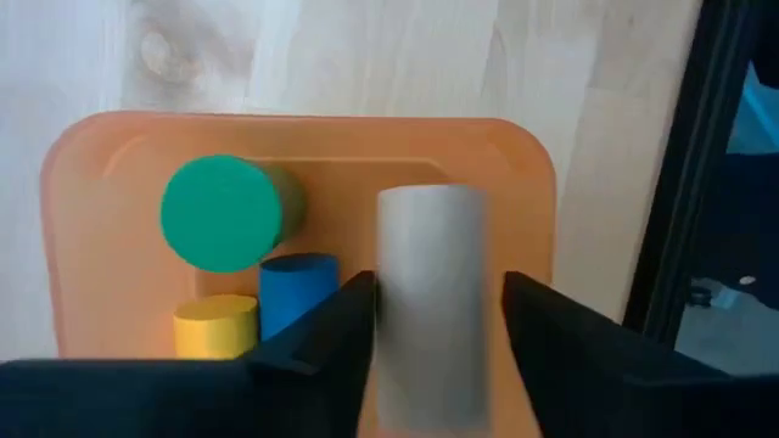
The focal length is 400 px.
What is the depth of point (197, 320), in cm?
12.8
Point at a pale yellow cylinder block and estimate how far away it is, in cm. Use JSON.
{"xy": [214, 321], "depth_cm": 12.9}
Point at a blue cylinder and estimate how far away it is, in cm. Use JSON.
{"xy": [298, 275], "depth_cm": 13.0}
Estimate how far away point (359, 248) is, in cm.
16.9
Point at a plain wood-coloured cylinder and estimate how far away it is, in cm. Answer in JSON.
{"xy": [431, 333], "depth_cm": 9.4}
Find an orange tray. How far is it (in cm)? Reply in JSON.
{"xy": [123, 280], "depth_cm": 15.7}
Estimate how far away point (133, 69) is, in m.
0.148
